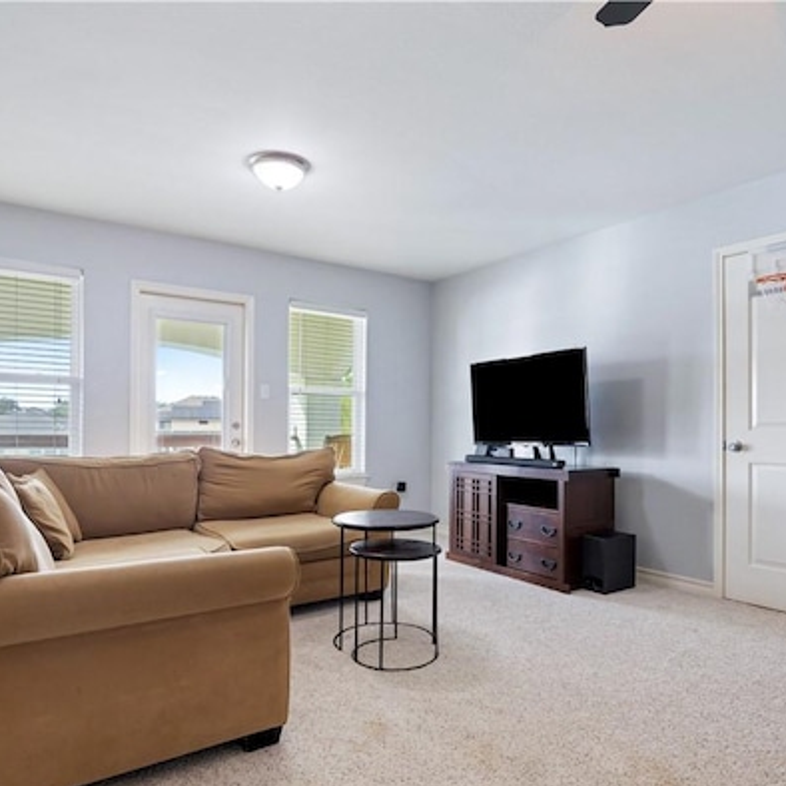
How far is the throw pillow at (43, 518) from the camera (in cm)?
260.5
